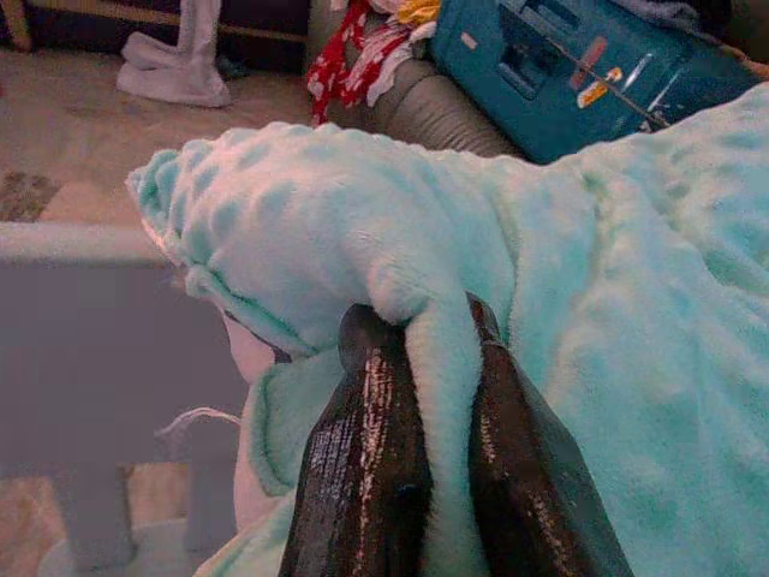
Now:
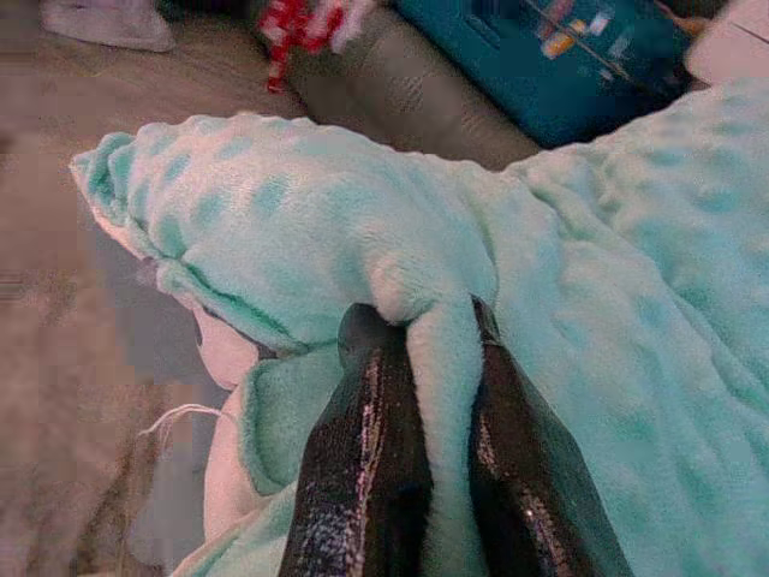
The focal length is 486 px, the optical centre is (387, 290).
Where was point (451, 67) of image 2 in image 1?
[481, 119]
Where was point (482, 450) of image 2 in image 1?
on the gripper
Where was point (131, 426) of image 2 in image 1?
hidden
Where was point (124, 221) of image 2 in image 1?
moved
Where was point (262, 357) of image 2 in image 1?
moved
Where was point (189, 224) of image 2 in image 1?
moved
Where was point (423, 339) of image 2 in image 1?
moved
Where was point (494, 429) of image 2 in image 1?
on the gripper
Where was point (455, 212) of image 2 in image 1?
moved
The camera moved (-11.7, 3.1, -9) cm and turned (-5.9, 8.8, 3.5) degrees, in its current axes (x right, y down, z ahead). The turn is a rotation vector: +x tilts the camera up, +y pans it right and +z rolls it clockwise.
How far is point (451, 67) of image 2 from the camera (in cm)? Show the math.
In image 1: (481, 119)
Lens distortion: small
Without the rotation = (481, 119) rotated by (5.9, -8.8, -3.5) degrees = (395, 60)
Disparity in x = 395 - 451 = -56 px
Pixels from centre = 395 - 387 = 8 px
Depth = (focal length * move right - pixels from centre * move ahead) / disparity = (486 * (-11.7) - 8 * (-9)) / (-56) = (-5686.2 - (-72)) / (-56) = -5614.2 / (-56) = 100.3 cm
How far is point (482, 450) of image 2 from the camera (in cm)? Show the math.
In image 1: it moves with the camera, so can't triangulate
Depth by eye: about 6.2 cm
